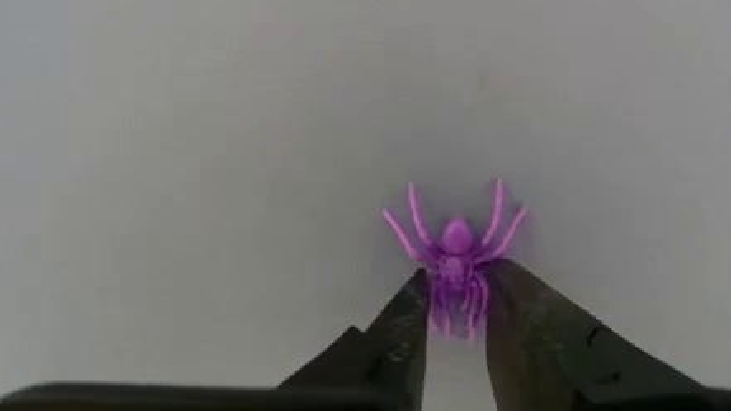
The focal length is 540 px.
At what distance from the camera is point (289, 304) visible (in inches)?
4.44

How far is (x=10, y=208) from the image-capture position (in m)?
0.117

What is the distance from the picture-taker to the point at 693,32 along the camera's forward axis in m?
0.098

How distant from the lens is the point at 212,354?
0.381ft

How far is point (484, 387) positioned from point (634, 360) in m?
0.051

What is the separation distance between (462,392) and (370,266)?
0.107 feet

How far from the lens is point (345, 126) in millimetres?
107

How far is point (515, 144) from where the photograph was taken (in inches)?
4.10

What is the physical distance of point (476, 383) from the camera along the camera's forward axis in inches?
4.35

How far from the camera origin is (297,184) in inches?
4.32

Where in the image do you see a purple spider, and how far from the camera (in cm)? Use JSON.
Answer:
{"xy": [454, 250], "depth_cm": 10.7}

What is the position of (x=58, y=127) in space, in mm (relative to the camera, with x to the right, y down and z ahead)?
(-64, -16, 114)

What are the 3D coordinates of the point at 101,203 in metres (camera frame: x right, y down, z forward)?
(-0.056, 0.000, 0.115)

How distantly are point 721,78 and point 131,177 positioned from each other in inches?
4.71

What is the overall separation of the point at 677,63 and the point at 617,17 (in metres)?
0.015
